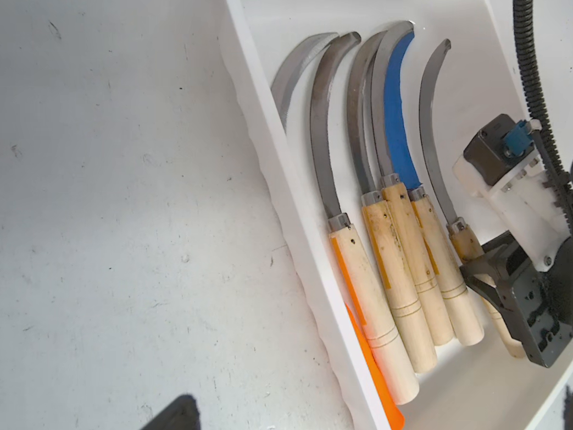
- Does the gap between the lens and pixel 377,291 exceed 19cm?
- Yes.
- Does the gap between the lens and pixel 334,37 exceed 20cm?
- Yes.
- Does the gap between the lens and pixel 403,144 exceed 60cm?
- No.
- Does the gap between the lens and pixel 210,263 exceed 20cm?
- Yes.
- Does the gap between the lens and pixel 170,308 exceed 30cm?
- No.
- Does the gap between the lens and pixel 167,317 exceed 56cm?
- No.
